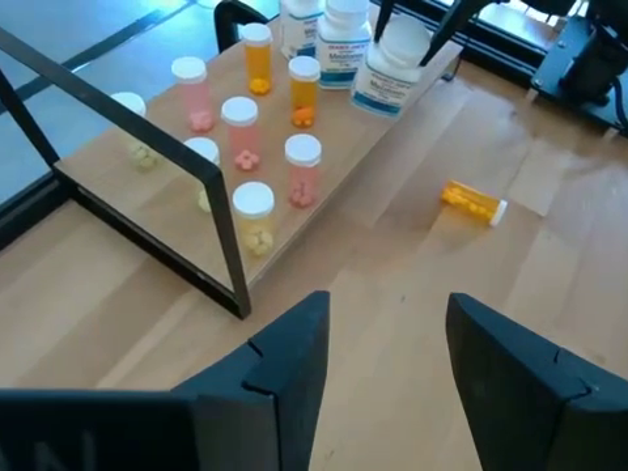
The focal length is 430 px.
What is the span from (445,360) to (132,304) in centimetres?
26.1

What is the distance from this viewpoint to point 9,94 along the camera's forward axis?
311 millimetres

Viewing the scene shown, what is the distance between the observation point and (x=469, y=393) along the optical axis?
0.087 meters

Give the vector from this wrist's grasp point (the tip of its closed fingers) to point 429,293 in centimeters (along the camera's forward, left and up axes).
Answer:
(26.9, -8.6, -3.3)

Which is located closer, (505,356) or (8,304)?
(505,356)

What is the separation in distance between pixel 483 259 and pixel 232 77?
31.4 centimetres

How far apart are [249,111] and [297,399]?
296mm

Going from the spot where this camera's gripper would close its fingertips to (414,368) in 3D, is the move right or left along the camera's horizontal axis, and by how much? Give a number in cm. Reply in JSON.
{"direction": "right", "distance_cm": 6.2}

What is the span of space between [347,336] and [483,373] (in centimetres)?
27.7

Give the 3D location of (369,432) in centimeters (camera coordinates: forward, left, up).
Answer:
(31.1, -4.2, -14.7)

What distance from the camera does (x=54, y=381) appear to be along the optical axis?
1.049ft

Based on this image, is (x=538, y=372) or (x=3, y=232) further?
(x=3, y=232)

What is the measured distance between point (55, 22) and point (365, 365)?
86.34 inches

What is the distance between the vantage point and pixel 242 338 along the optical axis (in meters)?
0.345

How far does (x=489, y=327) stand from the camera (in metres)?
0.079

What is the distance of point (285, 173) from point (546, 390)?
33.8 cm

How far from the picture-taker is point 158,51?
1.850 metres

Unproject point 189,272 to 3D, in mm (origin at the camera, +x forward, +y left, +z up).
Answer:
(369, 105, -32)

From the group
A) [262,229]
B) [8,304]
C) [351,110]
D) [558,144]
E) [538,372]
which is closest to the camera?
[538,372]

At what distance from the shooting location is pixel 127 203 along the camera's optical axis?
35.2cm

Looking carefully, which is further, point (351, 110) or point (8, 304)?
point (351, 110)

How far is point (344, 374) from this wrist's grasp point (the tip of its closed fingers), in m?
0.243

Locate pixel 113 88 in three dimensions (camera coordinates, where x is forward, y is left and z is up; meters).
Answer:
(1.700, 0.769, 0.567)

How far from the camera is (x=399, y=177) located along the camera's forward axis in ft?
1.480

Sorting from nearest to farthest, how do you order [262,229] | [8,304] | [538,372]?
1. [538,372]
2. [262,229]
3. [8,304]

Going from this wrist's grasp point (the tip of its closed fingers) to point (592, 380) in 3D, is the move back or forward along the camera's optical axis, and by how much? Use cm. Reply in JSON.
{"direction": "back", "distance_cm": 4.9}

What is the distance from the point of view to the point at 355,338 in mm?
351
